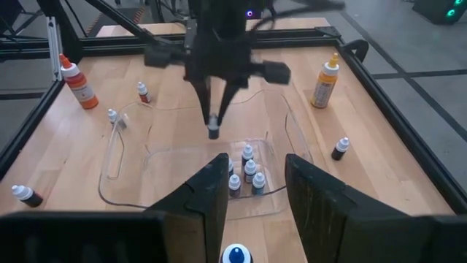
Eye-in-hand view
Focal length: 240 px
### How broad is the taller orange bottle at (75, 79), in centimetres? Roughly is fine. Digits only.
3

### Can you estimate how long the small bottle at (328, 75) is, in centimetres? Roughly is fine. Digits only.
12

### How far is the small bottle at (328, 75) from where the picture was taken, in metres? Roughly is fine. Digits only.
0.45

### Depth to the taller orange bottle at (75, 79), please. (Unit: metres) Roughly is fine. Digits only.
0.45

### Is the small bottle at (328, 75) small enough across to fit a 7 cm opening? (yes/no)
Yes.

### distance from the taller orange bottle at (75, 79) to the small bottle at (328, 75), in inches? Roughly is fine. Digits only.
19

